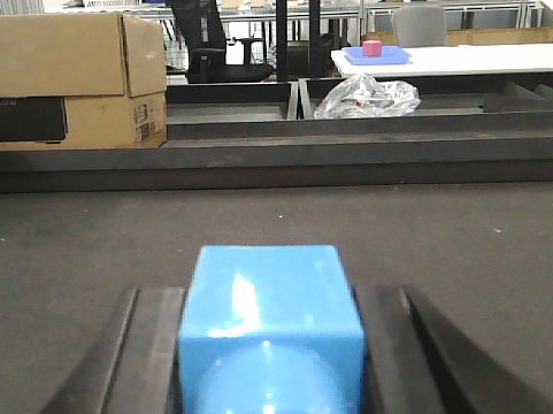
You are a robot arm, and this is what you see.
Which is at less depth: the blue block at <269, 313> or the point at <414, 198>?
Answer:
the blue block at <269, 313>
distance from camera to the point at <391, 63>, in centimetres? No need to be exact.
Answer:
198 centimetres
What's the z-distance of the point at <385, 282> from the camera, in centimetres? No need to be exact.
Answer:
68 centimetres
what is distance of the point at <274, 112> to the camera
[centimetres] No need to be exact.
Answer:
159 centimetres
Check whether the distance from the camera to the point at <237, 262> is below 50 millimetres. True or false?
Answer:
false
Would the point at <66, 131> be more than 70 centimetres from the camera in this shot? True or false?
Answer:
true
